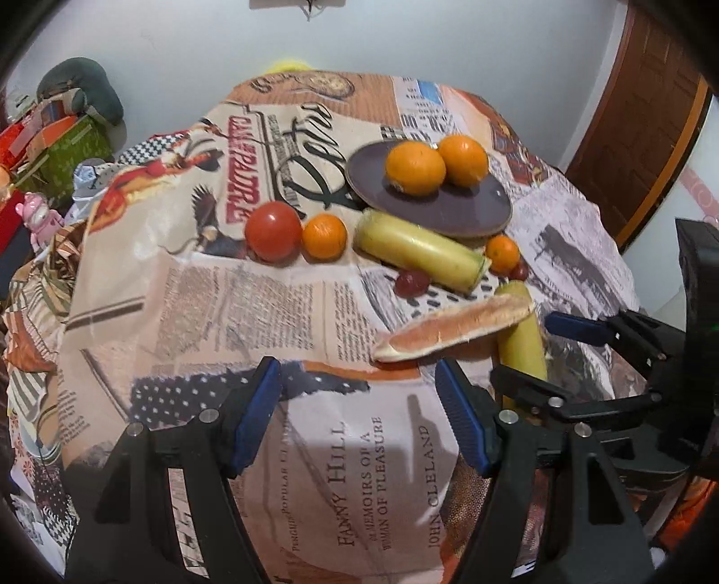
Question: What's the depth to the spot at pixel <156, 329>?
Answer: 0.186 meters

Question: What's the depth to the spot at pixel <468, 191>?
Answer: 0.305 meters

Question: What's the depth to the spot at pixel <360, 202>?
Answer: 0.264 meters

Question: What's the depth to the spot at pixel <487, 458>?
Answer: 0.059 meters

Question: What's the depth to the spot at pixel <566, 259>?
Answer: 0.264 meters

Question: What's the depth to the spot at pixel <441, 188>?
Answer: 0.300 meters

